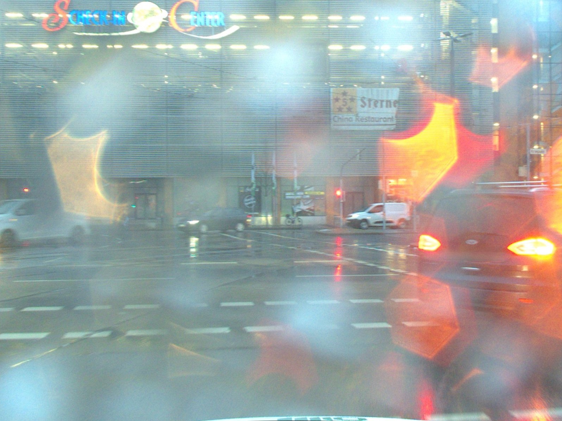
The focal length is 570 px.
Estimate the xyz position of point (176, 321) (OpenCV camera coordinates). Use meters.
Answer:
(-1.38, 1.40, 7.52)

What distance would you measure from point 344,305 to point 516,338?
299 centimetres

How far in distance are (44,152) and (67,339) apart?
53871mm

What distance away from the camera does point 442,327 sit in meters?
6.58

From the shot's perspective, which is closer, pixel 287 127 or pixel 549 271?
pixel 549 271

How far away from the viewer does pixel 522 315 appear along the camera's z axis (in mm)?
6291

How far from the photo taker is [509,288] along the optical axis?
6307mm

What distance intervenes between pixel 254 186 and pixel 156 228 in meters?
10.5

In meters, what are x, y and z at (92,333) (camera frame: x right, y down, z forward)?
(-2.21, 1.37, 6.70)

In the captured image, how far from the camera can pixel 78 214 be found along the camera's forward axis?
25.0 meters

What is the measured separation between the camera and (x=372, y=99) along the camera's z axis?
56.5m

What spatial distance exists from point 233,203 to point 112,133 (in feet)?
44.0

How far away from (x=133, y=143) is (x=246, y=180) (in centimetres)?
1161

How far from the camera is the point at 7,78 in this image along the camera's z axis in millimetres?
55251

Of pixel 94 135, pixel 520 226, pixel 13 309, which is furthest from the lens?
pixel 94 135

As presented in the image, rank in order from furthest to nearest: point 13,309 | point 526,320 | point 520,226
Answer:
point 13,309 → point 520,226 → point 526,320

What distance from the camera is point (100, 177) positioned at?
55823 mm

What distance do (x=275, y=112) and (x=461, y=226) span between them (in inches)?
1997

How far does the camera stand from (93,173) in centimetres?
5579

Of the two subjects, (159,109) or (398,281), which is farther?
(159,109)

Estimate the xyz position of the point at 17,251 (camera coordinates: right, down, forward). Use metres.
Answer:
(-10.49, 1.54, 22.82)

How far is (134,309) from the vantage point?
326 inches
